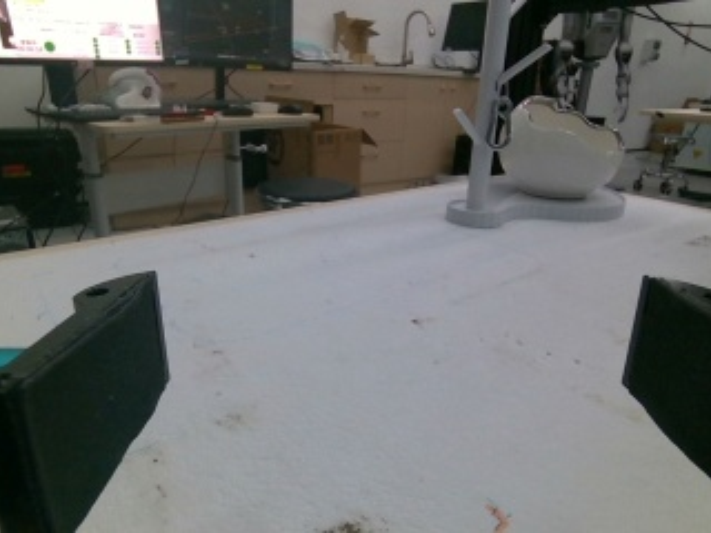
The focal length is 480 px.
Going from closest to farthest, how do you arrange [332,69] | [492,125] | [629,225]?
1. [492,125]
2. [629,225]
3. [332,69]

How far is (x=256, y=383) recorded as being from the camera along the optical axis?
214mm

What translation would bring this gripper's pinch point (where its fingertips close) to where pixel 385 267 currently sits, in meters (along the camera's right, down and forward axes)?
(0.014, -0.006, 0.252)

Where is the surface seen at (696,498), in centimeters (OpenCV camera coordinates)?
(11.7, 7.9, 16.6)

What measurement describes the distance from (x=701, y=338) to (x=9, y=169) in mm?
2669

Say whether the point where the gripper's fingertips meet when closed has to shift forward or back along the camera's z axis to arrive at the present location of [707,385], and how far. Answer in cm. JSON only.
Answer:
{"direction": "back", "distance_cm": 3.7}

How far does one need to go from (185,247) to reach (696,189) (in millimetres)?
4355

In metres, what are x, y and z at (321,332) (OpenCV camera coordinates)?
(-0.019, 0.036, 0.263)

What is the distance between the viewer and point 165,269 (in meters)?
0.335

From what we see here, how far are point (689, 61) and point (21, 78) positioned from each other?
4.615 meters

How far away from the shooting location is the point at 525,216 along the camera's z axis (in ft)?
1.703

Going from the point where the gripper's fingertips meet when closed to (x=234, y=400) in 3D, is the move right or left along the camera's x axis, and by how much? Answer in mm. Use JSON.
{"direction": "left", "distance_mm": 59}

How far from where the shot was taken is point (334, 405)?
202 mm

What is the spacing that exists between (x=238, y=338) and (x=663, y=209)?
1.835ft

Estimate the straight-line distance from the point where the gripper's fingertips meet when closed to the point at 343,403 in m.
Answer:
0.106

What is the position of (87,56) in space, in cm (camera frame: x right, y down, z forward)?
(-78.1, -61.3, 137.2)

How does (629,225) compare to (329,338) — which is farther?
(629,225)

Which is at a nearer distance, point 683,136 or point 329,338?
point 329,338

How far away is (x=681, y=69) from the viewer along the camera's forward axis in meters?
3.841

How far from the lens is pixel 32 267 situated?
1.054 ft

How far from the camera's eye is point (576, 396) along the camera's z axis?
0.220 meters

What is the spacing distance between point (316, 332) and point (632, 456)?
0.153 metres

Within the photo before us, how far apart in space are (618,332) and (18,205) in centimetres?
260.4

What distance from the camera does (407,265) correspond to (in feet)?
1.217

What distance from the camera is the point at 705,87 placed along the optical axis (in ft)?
13.002

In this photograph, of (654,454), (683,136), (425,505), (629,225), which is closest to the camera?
(425,505)

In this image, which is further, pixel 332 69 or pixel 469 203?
pixel 332 69
